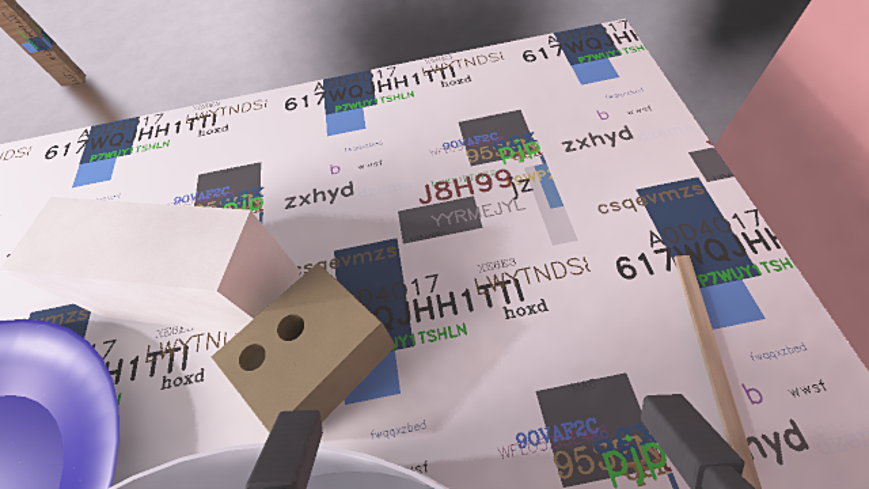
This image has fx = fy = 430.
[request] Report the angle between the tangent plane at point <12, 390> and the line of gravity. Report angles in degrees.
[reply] 71
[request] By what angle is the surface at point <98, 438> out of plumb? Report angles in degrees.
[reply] 68
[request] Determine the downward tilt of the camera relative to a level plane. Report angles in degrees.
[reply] 60
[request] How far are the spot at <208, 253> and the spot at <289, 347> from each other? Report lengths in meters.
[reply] 0.07
